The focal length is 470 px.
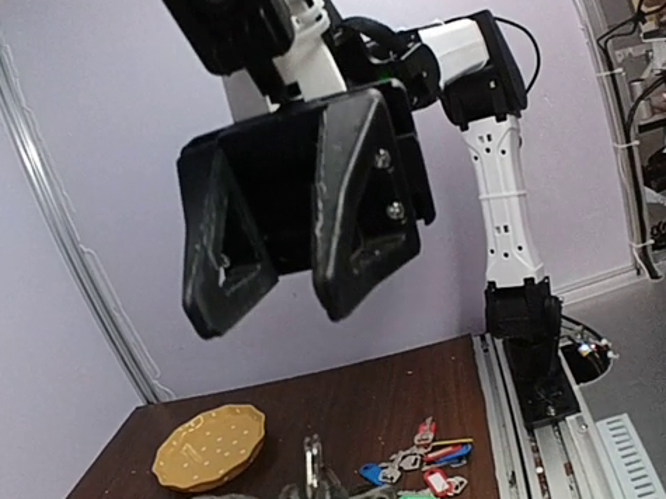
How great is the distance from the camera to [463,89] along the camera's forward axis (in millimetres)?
494

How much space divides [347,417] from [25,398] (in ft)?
1.809

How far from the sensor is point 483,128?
1.631ft

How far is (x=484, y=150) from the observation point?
1.644 feet

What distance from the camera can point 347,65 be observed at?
276 mm

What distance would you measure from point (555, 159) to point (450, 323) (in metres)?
0.321

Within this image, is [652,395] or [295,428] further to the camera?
[295,428]

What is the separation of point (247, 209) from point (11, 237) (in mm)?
800

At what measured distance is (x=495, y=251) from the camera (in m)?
0.515

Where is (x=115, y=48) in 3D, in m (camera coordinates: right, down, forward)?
(-0.385, -0.364, 0.732)

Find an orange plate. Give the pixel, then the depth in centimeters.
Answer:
(209, 445), 68.6 centimeters

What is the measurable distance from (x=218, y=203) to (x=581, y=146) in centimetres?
68.4

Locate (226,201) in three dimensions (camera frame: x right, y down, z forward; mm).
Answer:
(-37, -17, 159)

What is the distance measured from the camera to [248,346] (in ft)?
2.924

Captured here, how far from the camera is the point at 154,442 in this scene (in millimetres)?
758

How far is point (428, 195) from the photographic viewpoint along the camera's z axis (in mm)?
198

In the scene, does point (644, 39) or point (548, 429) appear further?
point (644, 39)

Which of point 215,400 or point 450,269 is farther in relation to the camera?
point 215,400
